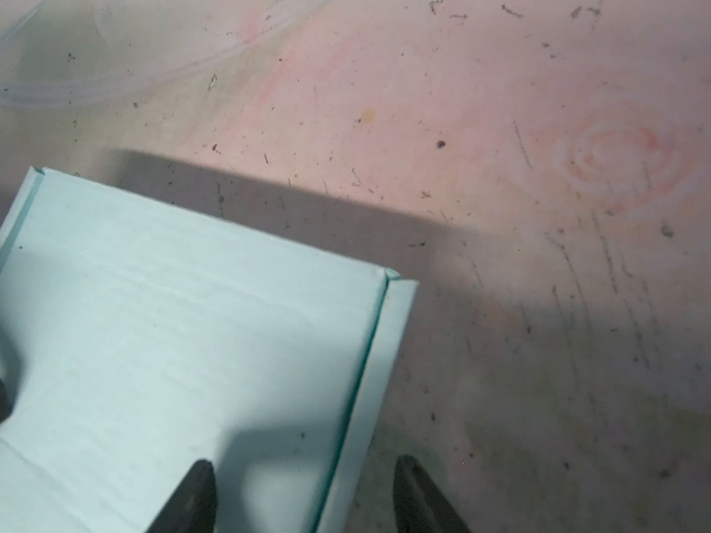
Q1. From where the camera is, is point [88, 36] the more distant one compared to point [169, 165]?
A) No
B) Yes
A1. B

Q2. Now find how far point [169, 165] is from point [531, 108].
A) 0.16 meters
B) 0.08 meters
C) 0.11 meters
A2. A

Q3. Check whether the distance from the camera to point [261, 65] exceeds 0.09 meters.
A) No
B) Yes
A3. B

